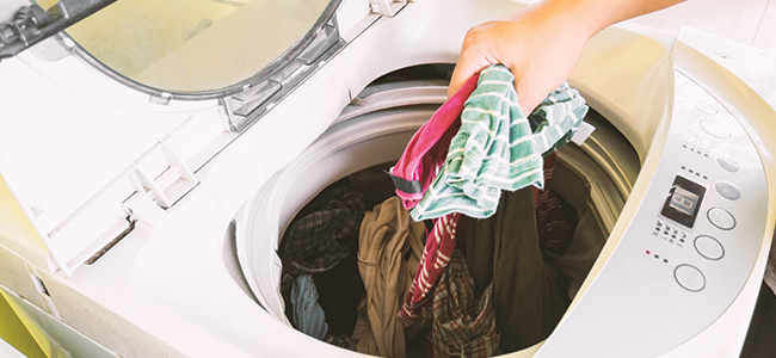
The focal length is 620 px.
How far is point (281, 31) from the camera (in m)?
0.541
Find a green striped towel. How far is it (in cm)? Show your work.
Location: (499, 146)
Opposite edges: (416, 220), (566, 82)
Size in pixels = √((566 − 416)² + (220 − 82)²) = 204 px
Physical size ≈ 15.4 cm
Depth = focal length × physical size / size in pixels = 620 × 15.4 / 204 = 46.8 cm
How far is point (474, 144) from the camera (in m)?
0.452
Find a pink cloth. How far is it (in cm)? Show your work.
Location: (429, 148)
Opposite edges: (401, 201), (476, 74)
Size in pixels = √((476 − 401)² + (201 − 74)²) = 147 px
Physical size ≈ 12.2 cm
Depth = focal length × physical size / size in pixels = 620 × 12.2 / 147 = 51.5 cm
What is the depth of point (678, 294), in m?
0.425
